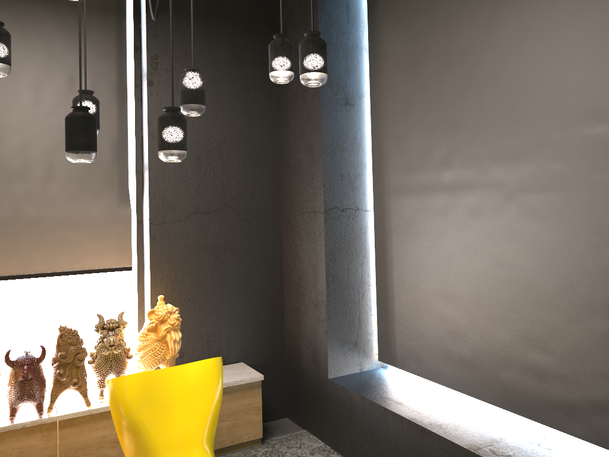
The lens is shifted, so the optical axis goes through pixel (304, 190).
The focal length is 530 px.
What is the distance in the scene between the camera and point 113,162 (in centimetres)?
402

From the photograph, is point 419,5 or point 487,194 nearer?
point 487,194

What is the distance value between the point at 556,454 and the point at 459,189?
1501mm

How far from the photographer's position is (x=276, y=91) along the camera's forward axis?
4.49 m

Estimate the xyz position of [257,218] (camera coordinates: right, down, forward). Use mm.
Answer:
(-386, 229, 4352)

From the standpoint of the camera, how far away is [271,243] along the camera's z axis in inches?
173

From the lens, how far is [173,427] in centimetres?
284

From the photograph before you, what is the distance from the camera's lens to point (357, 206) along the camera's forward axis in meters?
4.02

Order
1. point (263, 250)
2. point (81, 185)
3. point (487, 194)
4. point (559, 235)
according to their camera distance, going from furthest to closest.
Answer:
point (263, 250) > point (81, 185) > point (487, 194) > point (559, 235)

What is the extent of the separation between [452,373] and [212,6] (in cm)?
326

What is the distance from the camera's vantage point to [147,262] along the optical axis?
13.0ft

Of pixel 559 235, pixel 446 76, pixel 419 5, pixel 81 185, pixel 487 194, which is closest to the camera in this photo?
pixel 559 235

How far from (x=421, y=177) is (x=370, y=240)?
73 cm

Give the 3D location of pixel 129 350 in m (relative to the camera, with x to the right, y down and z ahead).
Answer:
(-1.16, 1.05, 3.47)

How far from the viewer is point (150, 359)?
11.3 ft

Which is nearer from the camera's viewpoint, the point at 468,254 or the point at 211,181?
the point at 468,254

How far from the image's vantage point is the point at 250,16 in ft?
14.4

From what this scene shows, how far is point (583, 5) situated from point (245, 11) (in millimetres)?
2655

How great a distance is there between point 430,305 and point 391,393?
2.09ft

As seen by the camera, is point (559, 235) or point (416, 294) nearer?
point (559, 235)

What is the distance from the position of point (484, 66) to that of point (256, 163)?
200 centimetres

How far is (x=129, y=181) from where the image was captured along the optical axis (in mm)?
4289

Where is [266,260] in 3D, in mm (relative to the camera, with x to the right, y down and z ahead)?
(-319, 581, 4372)
